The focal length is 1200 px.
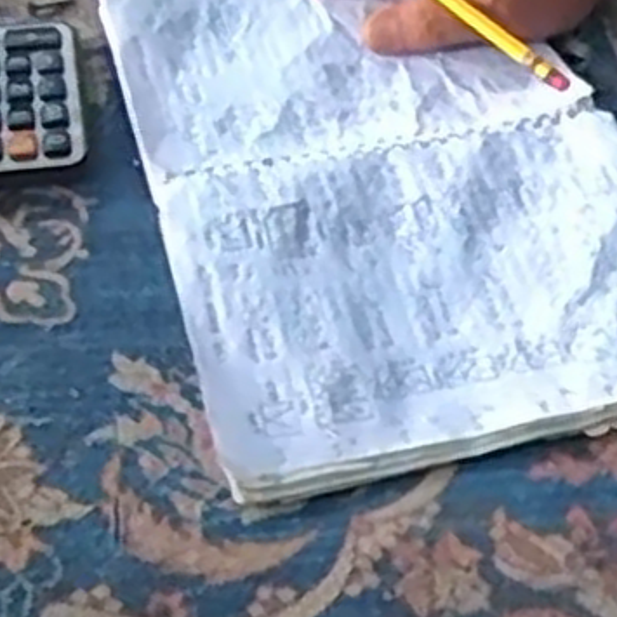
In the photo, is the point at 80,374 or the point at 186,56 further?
the point at 186,56

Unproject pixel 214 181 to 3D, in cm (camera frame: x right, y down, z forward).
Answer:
(-3.8, -5.2, 48.4)

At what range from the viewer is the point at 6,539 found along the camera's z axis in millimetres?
402

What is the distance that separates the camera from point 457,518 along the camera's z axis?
41.2 centimetres

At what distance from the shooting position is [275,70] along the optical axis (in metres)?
0.557

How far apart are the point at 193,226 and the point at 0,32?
0.167m

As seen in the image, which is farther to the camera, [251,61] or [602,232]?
[251,61]

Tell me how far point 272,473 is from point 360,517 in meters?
0.033

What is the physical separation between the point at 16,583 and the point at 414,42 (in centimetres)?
31.1

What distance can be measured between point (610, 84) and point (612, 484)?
0.215 metres

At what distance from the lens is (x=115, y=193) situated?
50.7 centimetres

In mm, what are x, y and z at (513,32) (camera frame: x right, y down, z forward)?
(95, -129, 556)

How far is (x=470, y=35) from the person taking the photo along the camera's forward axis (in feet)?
1.836

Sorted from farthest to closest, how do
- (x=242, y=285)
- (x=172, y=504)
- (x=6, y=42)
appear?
(x=6, y=42) → (x=242, y=285) → (x=172, y=504)

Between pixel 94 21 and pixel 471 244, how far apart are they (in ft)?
0.751

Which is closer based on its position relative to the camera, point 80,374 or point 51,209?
point 80,374

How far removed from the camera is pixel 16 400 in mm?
437

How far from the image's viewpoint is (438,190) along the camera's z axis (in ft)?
1.631

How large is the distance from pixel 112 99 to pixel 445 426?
230 millimetres

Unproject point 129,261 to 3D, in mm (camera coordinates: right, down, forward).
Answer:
(-73, -19, 483)

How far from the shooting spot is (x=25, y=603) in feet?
1.268

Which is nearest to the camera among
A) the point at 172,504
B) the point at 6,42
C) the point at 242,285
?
the point at 172,504

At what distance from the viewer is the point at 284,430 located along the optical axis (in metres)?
0.424
